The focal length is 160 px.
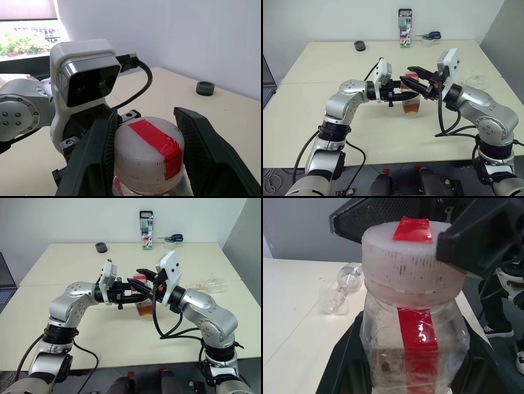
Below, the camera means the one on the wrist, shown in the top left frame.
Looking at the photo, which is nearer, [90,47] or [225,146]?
[225,146]

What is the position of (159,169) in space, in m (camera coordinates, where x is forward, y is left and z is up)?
(0.075, -0.013, -0.033)

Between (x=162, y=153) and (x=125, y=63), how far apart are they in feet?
0.302

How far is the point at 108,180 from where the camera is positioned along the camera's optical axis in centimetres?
6.4

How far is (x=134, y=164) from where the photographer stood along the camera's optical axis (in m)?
0.076

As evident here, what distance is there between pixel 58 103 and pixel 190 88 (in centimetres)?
58.8

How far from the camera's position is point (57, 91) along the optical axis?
12.8cm

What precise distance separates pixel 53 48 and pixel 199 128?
0.345ft

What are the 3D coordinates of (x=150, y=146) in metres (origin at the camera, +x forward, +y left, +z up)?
(0.080, -0.010, -0.024)

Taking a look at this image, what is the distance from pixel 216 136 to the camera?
2.65 inches

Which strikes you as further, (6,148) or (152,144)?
(6,148)

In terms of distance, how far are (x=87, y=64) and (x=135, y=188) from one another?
8.0cm

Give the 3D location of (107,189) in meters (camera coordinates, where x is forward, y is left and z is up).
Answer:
(0.064, 0.009, -0.036)

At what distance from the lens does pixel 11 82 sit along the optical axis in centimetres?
21.0

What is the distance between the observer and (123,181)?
86mm

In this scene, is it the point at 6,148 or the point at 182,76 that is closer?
the point at 6,148

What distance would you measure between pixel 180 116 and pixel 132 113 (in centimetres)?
7.3

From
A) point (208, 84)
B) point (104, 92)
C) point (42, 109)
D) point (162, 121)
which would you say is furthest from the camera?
point (208, 84)

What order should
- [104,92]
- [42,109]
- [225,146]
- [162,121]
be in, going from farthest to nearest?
1. [42,109]
2. [104,92]
3. [162,121]
4. [225,146]

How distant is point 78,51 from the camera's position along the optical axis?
11.1cm

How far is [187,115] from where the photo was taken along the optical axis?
0.082m

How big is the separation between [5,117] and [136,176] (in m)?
0.190

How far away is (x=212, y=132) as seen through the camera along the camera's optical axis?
69 millimetres
